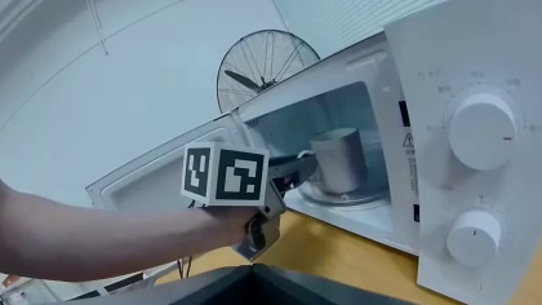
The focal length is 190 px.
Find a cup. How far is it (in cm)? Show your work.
Location: (337, 149)
Endpoints: (318, 166), (364, 155)
Size in pixels = sqrt((364 - 318)^2 + (166 - 155)^2) = 47 px
Real size: about 7.7 cm
Depth = focal length * real size / size in pixels = 190 * 7.7 / 47 = 31.1 cm
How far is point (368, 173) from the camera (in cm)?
33.3
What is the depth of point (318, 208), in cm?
32.6
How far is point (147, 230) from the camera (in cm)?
19.0
